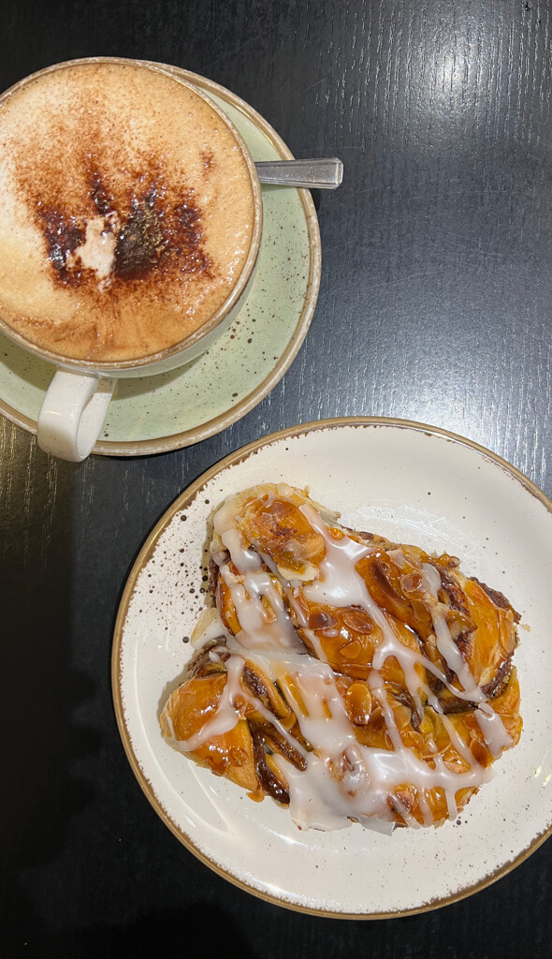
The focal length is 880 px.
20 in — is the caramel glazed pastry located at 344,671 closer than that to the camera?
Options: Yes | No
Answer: Yes
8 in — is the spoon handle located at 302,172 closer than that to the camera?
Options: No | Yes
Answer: No
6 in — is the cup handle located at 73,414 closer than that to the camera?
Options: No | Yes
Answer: No
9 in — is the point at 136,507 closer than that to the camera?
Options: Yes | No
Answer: No
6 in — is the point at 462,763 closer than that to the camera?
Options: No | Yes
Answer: No
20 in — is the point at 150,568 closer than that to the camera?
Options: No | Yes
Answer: Yes
